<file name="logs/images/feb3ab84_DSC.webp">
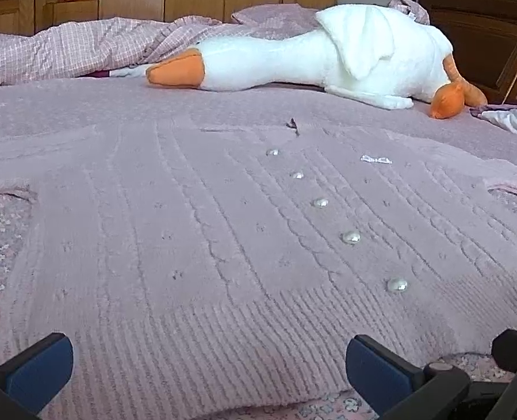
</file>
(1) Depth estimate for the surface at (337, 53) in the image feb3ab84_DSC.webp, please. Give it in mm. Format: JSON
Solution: {"value_mm": 1035}
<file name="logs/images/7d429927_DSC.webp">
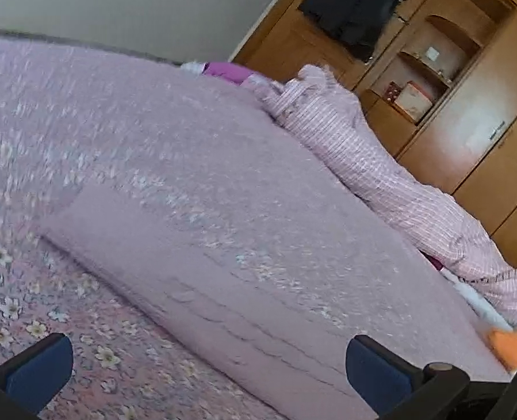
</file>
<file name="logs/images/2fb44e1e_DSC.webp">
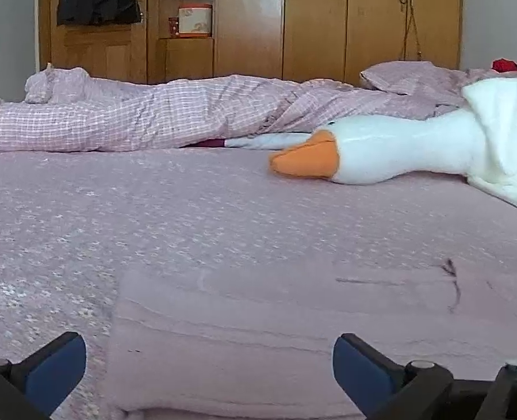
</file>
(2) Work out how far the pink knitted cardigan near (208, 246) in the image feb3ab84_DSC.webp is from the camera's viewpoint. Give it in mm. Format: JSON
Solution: {"value_mm": 312}
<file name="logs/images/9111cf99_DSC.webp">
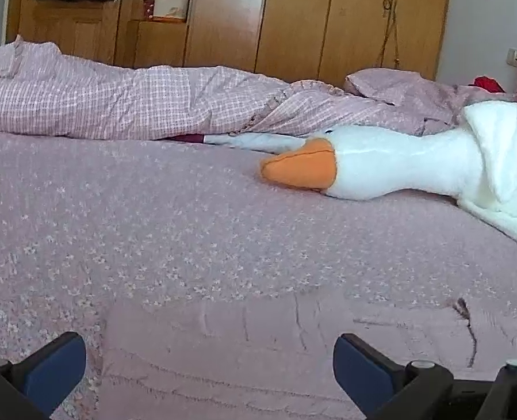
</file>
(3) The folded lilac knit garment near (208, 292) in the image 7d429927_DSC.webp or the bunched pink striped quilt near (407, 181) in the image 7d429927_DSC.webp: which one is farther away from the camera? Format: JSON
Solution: {"value": "bunched pink striped quilt"}
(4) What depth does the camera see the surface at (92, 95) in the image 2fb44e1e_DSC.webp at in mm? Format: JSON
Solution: {"value_mm": 1119}
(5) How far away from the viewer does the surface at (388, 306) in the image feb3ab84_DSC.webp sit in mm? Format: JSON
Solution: {"value_mm": 261}
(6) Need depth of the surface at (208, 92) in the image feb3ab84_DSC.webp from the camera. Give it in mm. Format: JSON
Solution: {"value_mm": 927}
